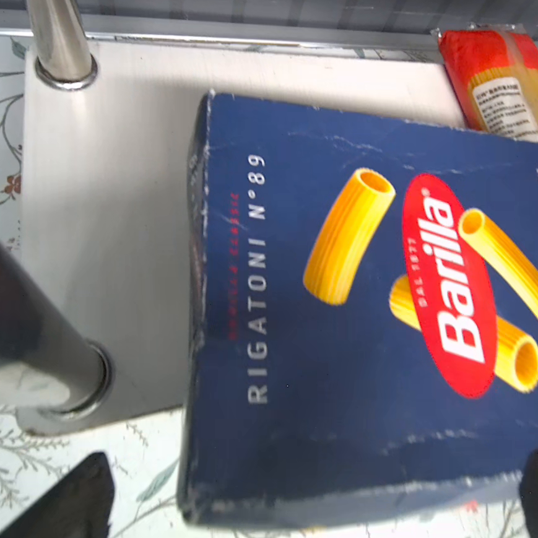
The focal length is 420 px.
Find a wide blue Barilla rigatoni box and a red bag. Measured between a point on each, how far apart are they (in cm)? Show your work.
Wide blue Barilla rigatoni box: pixel (429, 301), depth: about 16.1 cm
Red bag: pixel (488, 77), depth: about 30.6 cm
Offset in the image plane: about 15.5 cm
Depth offset = 30.6 - 16.1 = 14.5 cm
Straight-line distance = sqrt(offset in the image plane^2 + depth offset^2) = sqrt(15.5^2 + 14.5^2) = 21.2 cm
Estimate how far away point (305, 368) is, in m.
0.14
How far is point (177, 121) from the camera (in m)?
0.24
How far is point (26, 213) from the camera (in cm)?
19.5
